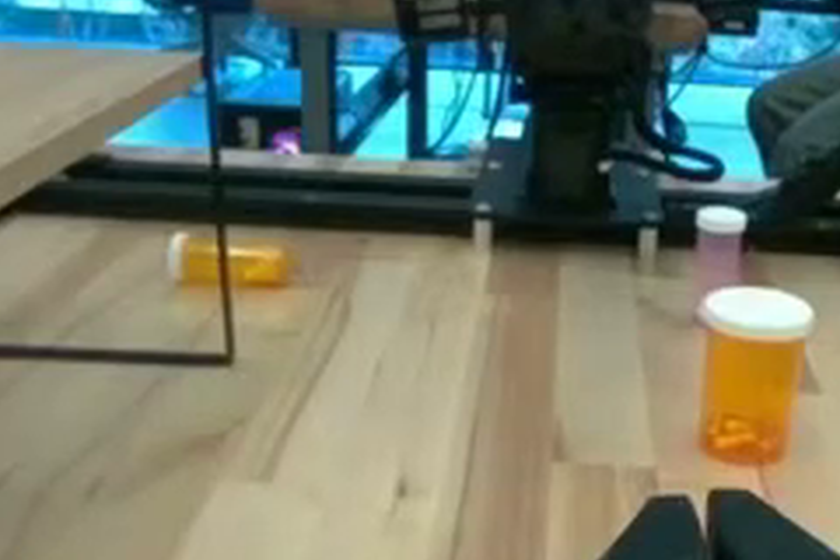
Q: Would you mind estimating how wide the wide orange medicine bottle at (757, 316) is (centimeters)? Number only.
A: 3.9
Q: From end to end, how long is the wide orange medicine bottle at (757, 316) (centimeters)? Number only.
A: 7.5
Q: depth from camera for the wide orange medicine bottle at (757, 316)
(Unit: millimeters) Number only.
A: 470
